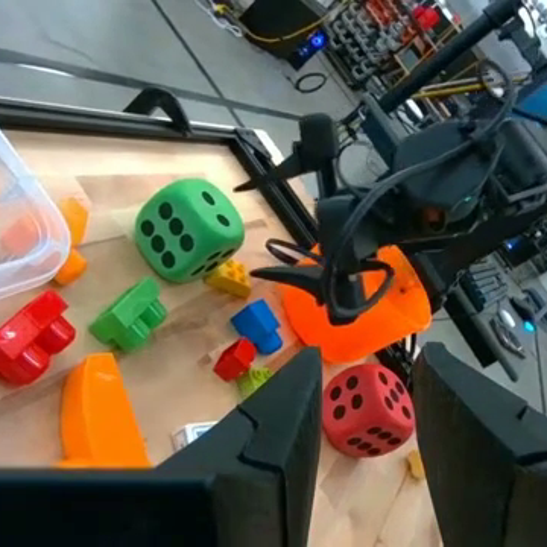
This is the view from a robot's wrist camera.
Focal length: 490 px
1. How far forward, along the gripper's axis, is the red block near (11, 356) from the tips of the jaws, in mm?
172 millimetres
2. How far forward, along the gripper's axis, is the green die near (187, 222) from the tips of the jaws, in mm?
361 millimetres
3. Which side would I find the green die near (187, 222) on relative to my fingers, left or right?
left
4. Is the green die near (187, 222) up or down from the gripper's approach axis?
down
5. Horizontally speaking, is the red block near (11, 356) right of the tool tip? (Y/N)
N
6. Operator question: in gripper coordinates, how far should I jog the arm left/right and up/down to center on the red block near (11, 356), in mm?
left: 204 millimetres; down: 94 millimetres
